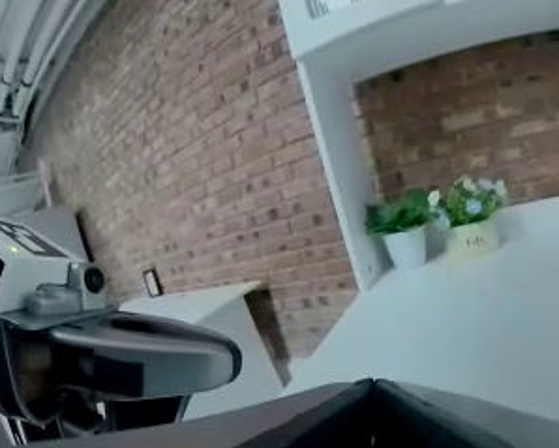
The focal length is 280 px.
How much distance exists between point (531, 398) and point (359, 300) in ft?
1.28

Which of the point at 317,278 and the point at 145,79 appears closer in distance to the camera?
the point at 317,278

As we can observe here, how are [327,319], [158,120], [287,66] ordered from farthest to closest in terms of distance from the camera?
[158,120] > [327,319] > [287,66]

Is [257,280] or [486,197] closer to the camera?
[486,197]

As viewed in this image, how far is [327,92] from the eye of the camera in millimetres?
618

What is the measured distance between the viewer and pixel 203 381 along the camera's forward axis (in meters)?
0.15

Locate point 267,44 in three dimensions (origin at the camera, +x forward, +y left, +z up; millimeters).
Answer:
(928, 73, 614)

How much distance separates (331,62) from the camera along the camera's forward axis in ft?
1.92

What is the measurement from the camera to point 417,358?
301 mm

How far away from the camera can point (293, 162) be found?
96.0 cm

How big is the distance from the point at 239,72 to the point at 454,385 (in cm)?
112.0

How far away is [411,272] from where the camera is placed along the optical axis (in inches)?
22.96

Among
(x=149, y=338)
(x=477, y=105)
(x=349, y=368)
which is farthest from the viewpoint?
(x=477, y=105)

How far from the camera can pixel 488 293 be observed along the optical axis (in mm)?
363

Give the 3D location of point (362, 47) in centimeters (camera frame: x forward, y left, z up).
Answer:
(53.1, -15.1, 37.4)

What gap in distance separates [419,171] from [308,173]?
0.36 meters

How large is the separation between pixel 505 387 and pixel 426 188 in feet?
2.08

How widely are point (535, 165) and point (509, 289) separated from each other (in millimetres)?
445

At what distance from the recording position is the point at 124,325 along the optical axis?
18.8 centimetres

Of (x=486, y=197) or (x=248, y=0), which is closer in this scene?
(x=486, y=197)

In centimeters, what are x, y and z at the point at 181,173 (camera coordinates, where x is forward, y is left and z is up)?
(129.8, 43.7, 22.1)

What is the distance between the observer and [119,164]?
160.8 cm

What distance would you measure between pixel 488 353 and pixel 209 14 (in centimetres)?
138.7
